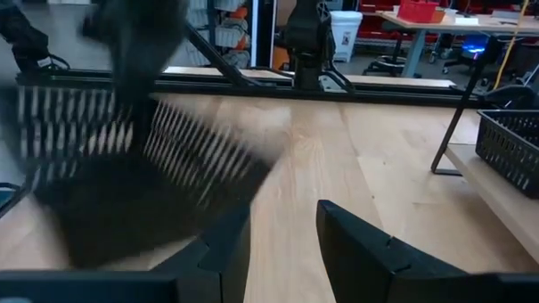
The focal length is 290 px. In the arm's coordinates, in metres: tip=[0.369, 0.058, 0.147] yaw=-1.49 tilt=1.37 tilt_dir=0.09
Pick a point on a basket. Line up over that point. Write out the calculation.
Basket: pixel (508, 135)
Going straight down, the gripper lands: below the picture
Gap right in the picture ≈ 0.246 m
Gap up in the picture ≈ 0.179 m
Picture right, in the arm's axes = (cos(yaw), sin(yaw)) = (cos(-1.49), sin(-1.49)) = (0.081, -0.997)
Picture up, in the arm's axes = (-sin(yaw), cos(yaw)) = (0.997, 0.081)
Move = gap right · picture right + gap up · picture up = 0.246 · (0.081, -0.997) + 0.179 · (0.997, 0.081) = (0.198, -0.231) m
Target = tip + move = (0.369, 0.058) + (0.198, -0.231) = (0.567, -0.173) m
Distance to move = √(0.198² + (-0.231)²) = 0.304 m
Lined up to begin with (within 0.02 m)? 0.304 ≥ 0.02, so no
